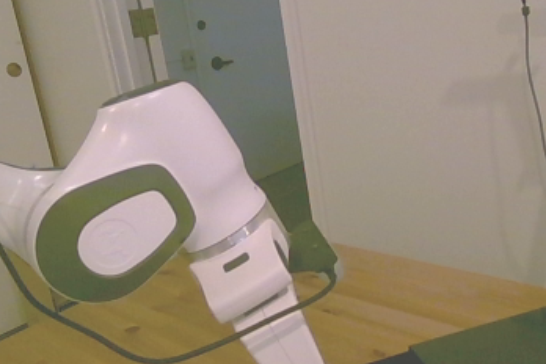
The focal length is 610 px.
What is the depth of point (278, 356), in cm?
45.3
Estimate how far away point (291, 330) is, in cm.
45.4
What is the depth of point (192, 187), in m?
0.47
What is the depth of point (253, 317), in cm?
45.6
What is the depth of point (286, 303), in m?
0.46
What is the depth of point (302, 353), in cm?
45.6
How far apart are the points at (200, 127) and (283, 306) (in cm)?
14.9
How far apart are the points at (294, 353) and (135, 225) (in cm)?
14.9
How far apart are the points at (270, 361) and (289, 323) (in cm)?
3.1
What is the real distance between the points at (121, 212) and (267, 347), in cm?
14.4
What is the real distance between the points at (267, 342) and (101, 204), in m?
0.15
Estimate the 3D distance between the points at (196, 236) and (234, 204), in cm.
3.8
